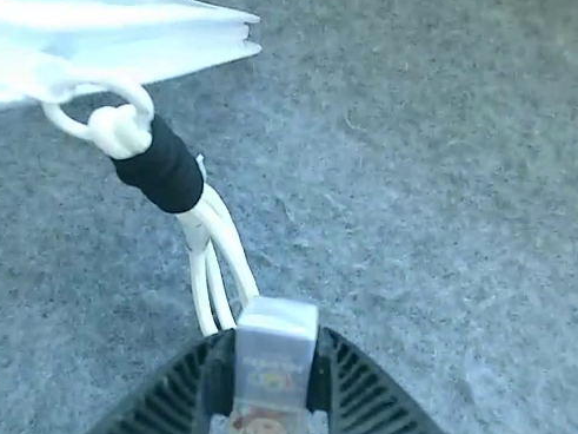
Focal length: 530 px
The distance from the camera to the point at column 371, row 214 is 24.9 cm.
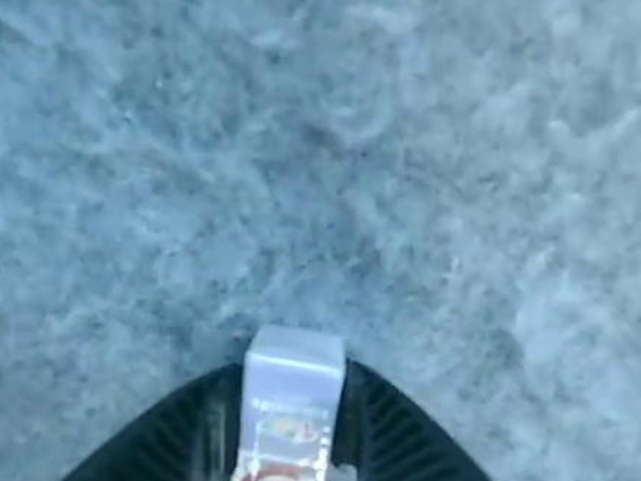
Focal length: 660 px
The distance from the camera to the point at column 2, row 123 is 10.9 cm.
